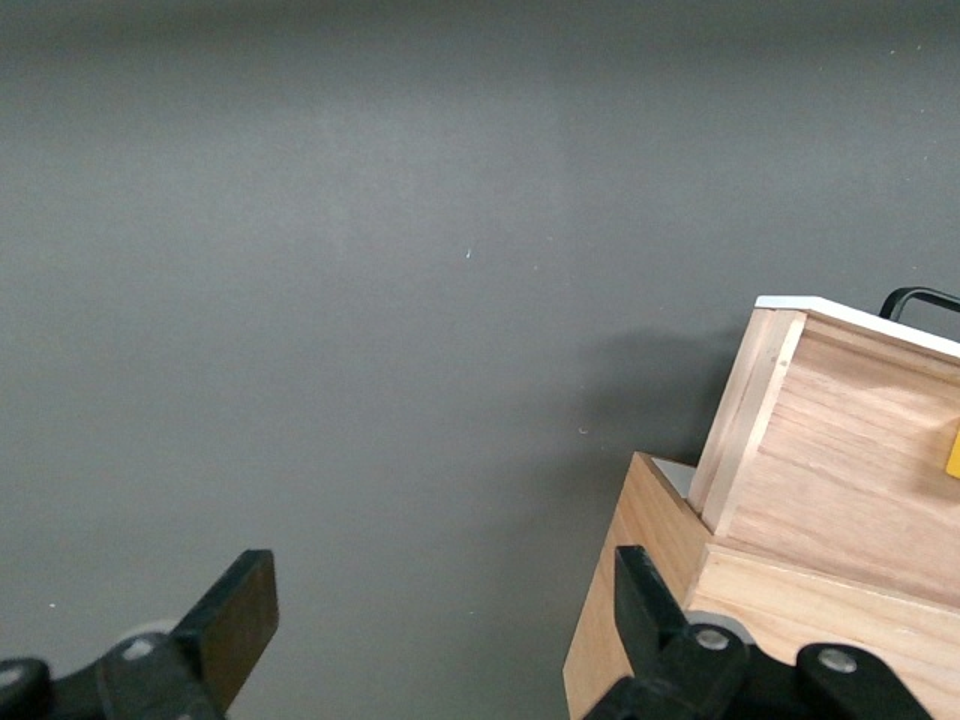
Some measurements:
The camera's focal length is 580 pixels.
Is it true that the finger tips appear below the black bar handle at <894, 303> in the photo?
yes

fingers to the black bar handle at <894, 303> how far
0.396 m

